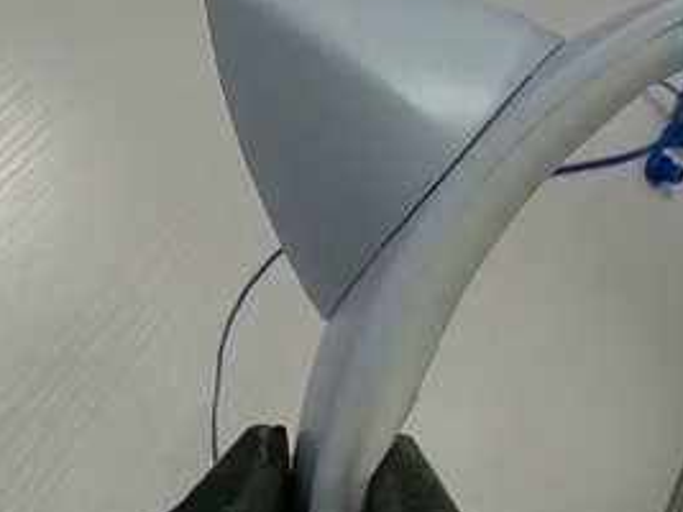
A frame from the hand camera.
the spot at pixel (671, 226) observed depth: 57.0 centimetres
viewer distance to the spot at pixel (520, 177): 12.5 centimetres
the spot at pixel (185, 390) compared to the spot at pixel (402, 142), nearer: The spot at pixel (402, 142)
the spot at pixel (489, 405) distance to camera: 47.4 centimetres
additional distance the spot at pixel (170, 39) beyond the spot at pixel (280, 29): 33.8 centimetres
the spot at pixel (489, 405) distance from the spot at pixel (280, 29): 36.4 centimetres
